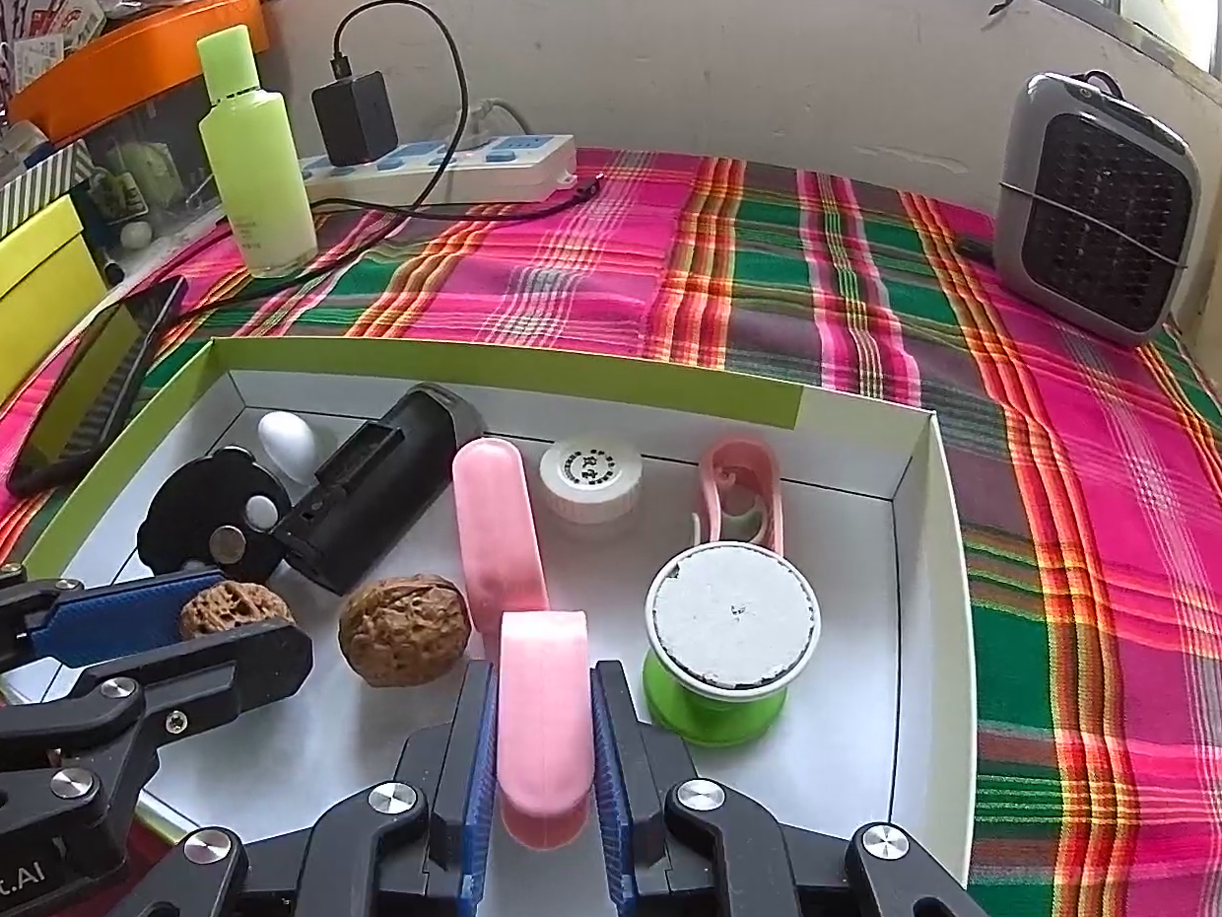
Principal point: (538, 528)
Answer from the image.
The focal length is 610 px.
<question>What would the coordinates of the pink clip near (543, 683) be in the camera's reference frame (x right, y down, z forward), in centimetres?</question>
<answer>(0.1, 2.9, 11.0)</answer>
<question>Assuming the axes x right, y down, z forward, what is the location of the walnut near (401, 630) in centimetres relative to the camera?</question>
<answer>(-2.8, 2.1, 12.5)</answer>
